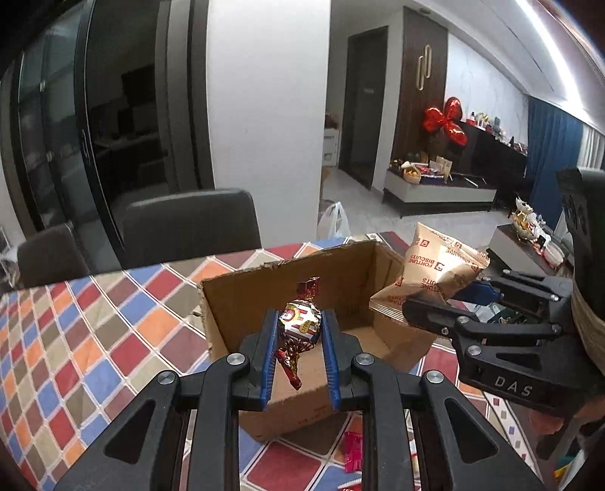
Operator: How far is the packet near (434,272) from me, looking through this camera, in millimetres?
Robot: ~131 mm.
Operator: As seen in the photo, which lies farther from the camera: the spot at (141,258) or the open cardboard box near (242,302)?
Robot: The spot at (141,258).
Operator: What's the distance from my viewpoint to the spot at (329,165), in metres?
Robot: ~3.308 m.
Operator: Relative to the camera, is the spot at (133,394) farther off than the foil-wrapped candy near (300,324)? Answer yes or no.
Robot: Yes.
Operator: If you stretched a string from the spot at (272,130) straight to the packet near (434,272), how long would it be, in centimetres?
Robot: ~111.3 cm.
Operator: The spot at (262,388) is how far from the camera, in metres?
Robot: ~0.067 m.
